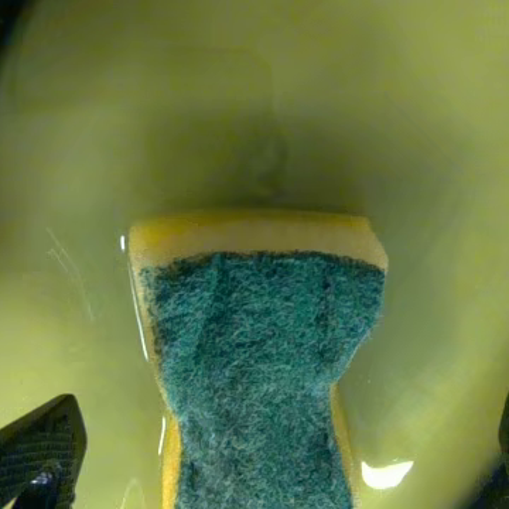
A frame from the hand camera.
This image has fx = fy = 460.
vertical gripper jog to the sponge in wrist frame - Up: 2.8 cm
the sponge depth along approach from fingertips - 0.9 cm
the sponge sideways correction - Left: 0.6 cm
